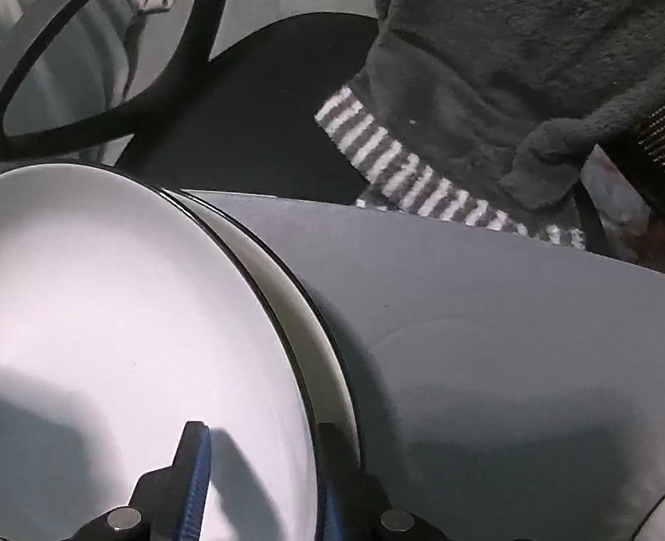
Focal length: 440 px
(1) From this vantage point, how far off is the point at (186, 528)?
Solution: That's 7 cm.
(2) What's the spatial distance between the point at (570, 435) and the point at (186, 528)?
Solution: They're about 13 cm apart.
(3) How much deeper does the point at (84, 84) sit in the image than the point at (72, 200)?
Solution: Roughly 66 cm.
